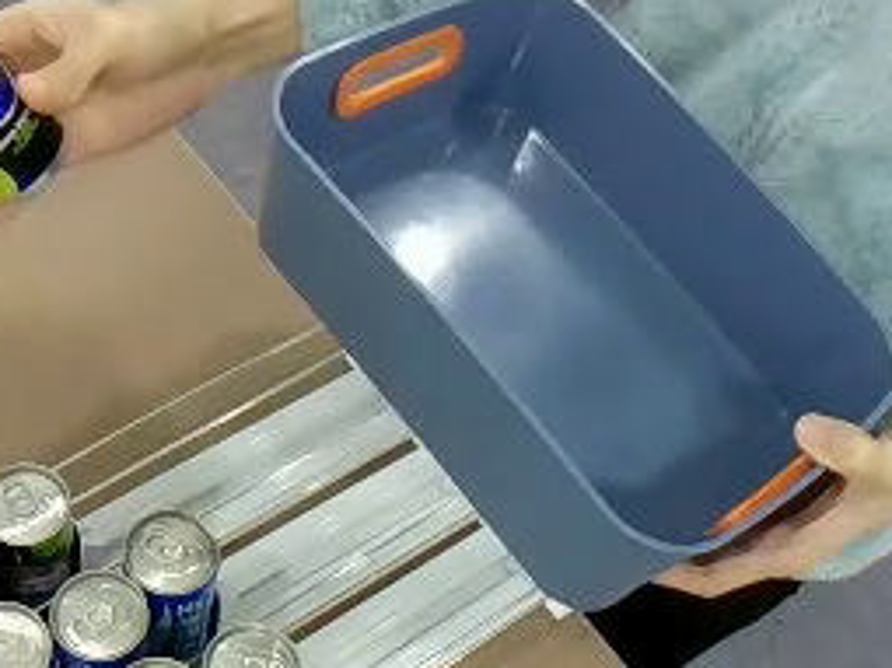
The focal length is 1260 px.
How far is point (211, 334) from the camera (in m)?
0.902
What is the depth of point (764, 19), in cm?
65.5
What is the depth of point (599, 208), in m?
0.672
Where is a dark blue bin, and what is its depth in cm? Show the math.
Pixel: (550, 288)
Opposite edges: (363, 35), (767, 526)
Apparent size = sqrt((767 - 363)^2 + (526 - 35)^2) = 636 px
True size: about 30.0 cm
Distance = focal length * true size / apparent size = 1260 * 30.0 / 636 = 59.4 cm
